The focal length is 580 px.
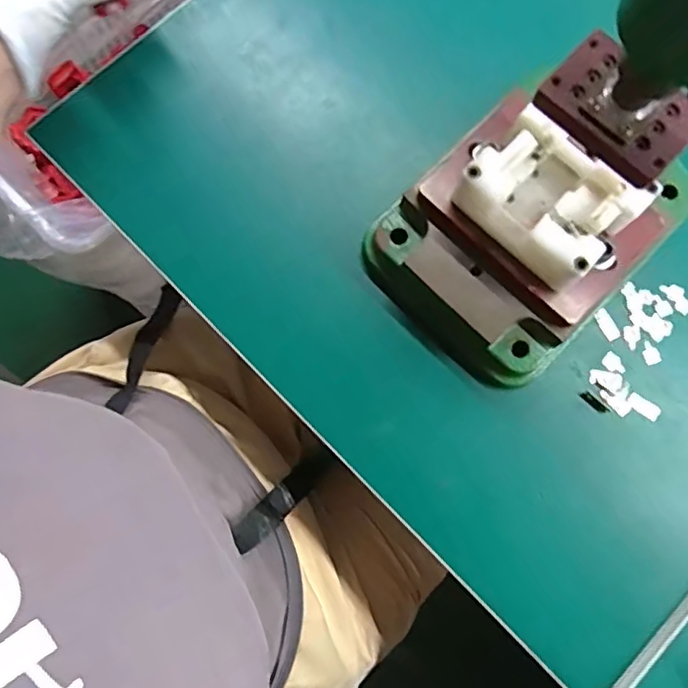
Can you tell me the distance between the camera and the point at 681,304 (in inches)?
17.49

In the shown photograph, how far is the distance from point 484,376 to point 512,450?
60 millimetres

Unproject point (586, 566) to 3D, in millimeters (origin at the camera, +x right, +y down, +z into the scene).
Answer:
(168, 154, 401)

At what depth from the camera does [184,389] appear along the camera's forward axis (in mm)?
512

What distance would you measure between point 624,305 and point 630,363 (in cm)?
4.4

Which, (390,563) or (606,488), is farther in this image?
(390,563)

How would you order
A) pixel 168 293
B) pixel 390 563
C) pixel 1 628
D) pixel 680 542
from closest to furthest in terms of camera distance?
1. pixel 1 628
2. pixel 680 542
3. pixel 390 563
4. pixel 168 293

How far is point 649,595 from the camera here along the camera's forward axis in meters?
0.40

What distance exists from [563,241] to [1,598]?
33.3 cm

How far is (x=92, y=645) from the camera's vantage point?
223mm

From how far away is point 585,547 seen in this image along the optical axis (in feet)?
1.33

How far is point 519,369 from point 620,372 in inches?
3.46

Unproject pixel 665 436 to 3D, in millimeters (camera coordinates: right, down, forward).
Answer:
(235, 68, 423)

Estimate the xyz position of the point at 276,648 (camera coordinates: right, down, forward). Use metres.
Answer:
(-0.052, 0.233, 0.443)

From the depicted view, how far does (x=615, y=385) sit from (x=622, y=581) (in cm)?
13.7

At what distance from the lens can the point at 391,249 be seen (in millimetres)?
418

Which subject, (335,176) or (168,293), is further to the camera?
(168,293)

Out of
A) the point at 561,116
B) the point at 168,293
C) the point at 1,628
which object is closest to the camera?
the point at 1,628

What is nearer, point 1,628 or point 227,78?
point 1,628

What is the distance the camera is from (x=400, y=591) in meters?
0.55

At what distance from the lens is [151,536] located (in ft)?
0.90

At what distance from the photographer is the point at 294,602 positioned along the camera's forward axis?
1.513 ft

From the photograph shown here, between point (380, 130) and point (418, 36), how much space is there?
9.7cm
